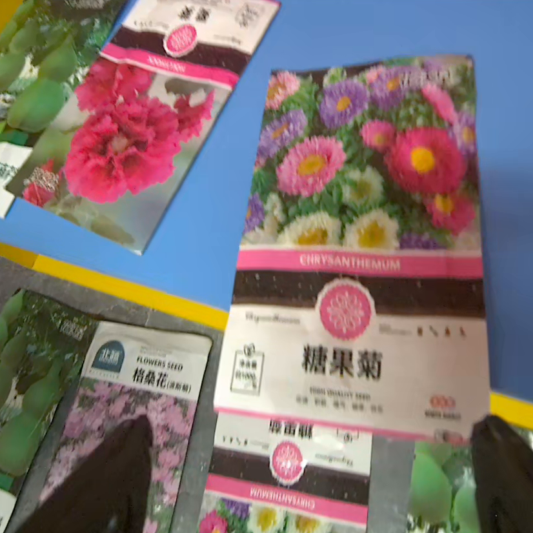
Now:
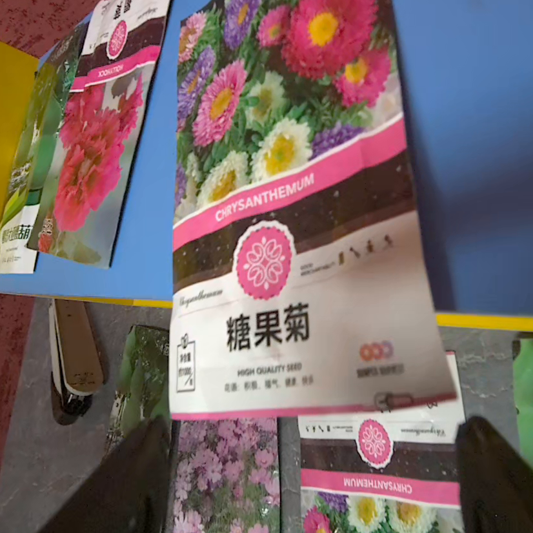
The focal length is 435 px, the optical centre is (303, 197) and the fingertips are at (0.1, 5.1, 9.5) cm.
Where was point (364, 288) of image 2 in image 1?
[436, 357]
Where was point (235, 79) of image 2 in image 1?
[330, 154]
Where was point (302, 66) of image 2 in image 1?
[401, 178]
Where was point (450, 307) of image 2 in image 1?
[495, 387]
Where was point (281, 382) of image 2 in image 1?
[348, 405]
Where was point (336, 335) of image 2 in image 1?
[407, 383]
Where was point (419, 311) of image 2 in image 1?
[479, 385]
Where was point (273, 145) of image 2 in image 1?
[366, 225]
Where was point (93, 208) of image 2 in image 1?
[132, 190]
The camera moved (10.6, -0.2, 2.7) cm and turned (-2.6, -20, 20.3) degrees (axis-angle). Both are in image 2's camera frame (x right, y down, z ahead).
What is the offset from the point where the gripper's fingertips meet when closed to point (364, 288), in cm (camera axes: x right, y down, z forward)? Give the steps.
In image 1: (436, 357)
Lens distortion: small
With the camera's turn undone = (436, 357) rotated by (2.6, 20, -20.3) degrees = (683, 270)
Disparity in x = 683 - 364 = 319 px
Pixels from centre = 683 - 303 = 380 px
Depth = (focal length * move right - pixels from centre * move ahead) / disparity = (435 * 10.6 - 380 * 2.7) / 319 = (4611 - 1026) / 319 = 3585 / 319 = 11.2 cm
Right of the camera = (x - centre x) * depth / focal length = (364 - 303) * 11.2 / 435 = 1.6 cm
Down from the camera = (y - centre y) * depth / focal length = (288 - 197) * 11.2 / 435 = 2.3 cm
From the fingertips = (right, down, depth) - fingertips = (1.6, 2.3, 11.2) - (0.1, 5.1, 9.5) = (1.5, -2.8, 1.7) cm
Between the fingers? no
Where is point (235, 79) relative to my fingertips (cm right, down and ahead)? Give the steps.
In image 1: (330, 154)
Lens distortion: small
With the camera's turn undone = (330, 154) rotated by (2.6, 20, -20.3) degrees = (467, 94)
Disparity in x = 467 - 235 = 232 px
Pixels from centre = 467 - 303 = 164 px
Depth = (focal length * move right - pixels from centre * move ahead) / disparity = (435 * 10.6 - 164 * 2.7) / 232 = (4611 - 442.8) / 232 = 4168.2 / 232 = 18.0 cm
Right of the camera: about -2.8 cm
Down from the camera: about -4.5 cm
From the fingertips = (right, down, depth) - fingertips = (-2.8, -4.5, 18.0) - (0.1, 5.1, 9.5) = (-2.9, -9.6, 8.5) cm
Between the fingers? no
